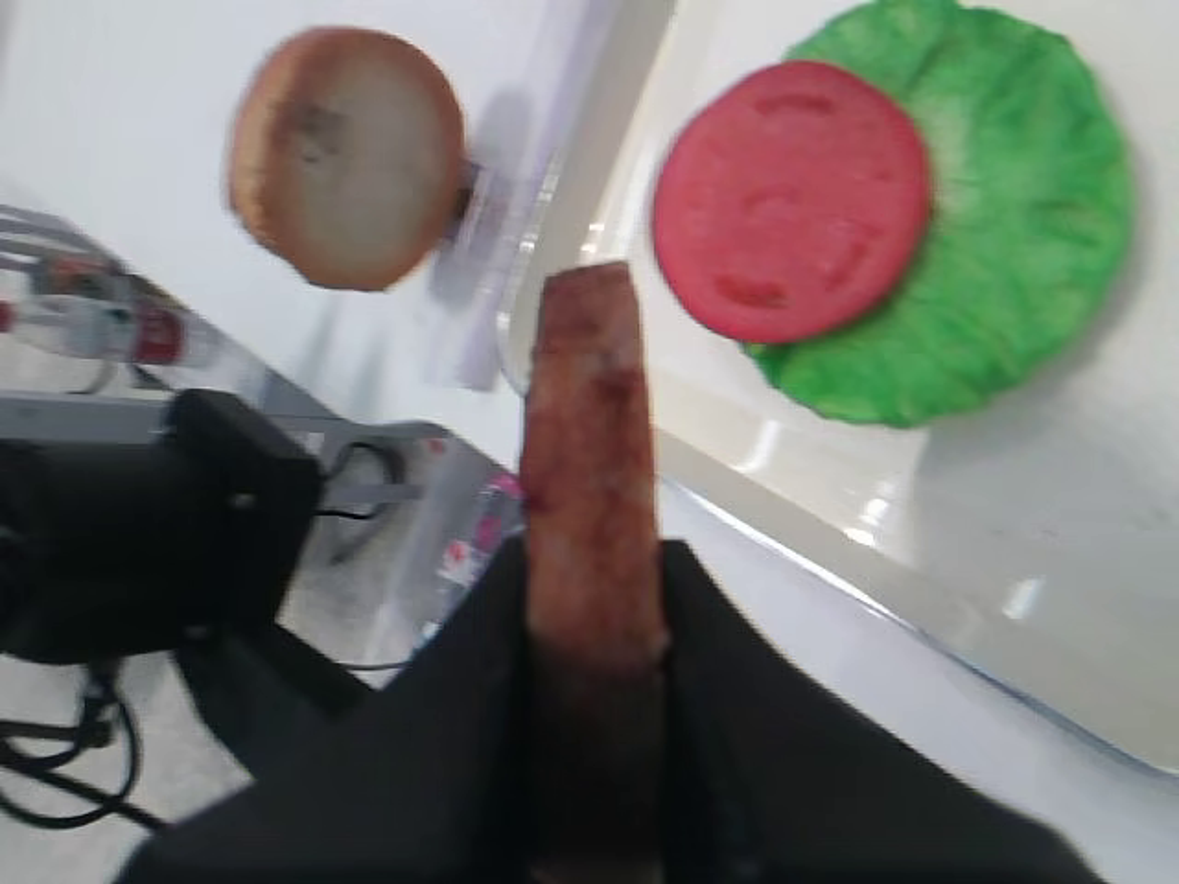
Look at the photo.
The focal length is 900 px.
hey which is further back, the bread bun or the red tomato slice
The bread bun.
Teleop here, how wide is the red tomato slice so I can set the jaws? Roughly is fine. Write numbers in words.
Eight centimetres.
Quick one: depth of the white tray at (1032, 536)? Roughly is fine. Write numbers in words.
Twenty-five centimetres.
